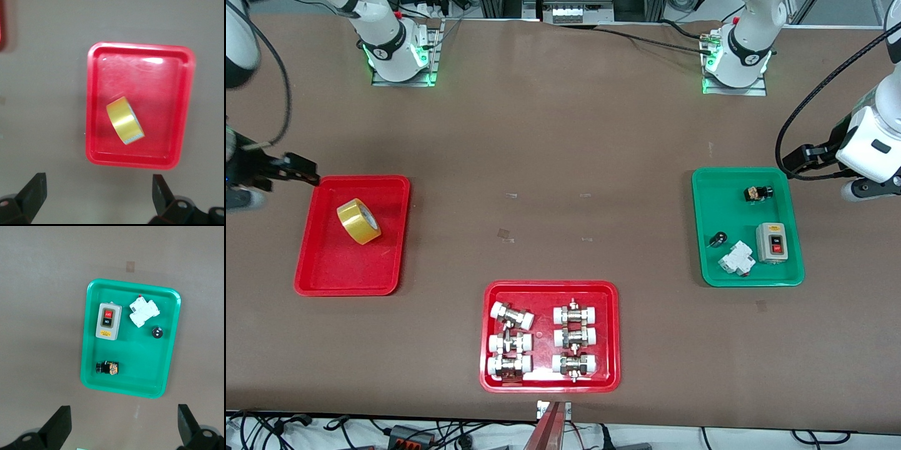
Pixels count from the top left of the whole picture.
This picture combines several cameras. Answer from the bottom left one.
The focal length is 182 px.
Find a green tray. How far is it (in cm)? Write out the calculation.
Location: (91, 366)
Endpoints: (119, 393), (135, 283)
Size in the image = √((135 - 119)² + (393 - 283)²) = 111 px
Physical size ≈ 33.3 cm
Distance from the camera = focal length · physical size / size in the image = 182 · 33.3 / 111 = 54.6 cm
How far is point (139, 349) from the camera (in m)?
0.557
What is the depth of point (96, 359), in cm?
57.3
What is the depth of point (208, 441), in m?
0.097
